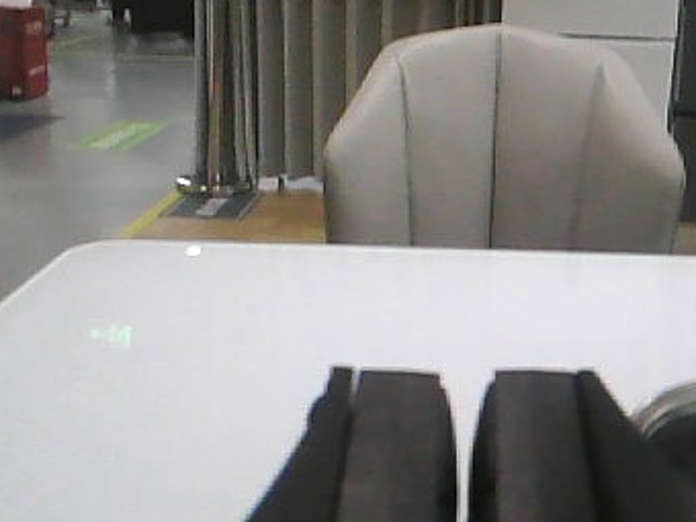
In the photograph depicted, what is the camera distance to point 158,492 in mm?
544

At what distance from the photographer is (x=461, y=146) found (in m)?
1.263

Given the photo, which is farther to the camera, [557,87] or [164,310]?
[557,87]

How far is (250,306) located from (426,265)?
173 mm

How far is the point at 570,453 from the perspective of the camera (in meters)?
0.096

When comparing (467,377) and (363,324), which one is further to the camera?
(363,324)

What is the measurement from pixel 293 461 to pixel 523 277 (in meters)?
0.786

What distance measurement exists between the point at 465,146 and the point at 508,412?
1.180m

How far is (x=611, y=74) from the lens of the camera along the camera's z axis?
49.04 inches

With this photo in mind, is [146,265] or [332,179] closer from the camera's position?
[146,265]

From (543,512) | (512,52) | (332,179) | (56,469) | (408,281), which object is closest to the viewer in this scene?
(543,512)

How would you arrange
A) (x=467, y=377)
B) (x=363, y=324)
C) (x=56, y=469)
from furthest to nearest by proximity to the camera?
(x=363, y=324), (x=467, y=377), (x=56, y=469)

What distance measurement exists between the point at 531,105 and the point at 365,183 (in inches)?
9.86

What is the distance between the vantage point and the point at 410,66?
1.247 metres

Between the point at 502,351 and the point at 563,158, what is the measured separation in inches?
23.08

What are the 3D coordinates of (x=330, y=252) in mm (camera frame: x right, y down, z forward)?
(-15, -8, 924)

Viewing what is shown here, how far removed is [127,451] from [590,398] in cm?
51.2

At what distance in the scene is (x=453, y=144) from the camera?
1259 millimetres

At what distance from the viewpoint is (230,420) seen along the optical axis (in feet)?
2.025

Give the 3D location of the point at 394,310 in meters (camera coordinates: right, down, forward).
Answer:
(0.036, 0.038, 0.794)

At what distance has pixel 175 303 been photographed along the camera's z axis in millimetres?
804

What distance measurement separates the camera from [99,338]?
0.737m

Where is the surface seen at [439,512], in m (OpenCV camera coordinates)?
(0.008, 0.022, 0.089)
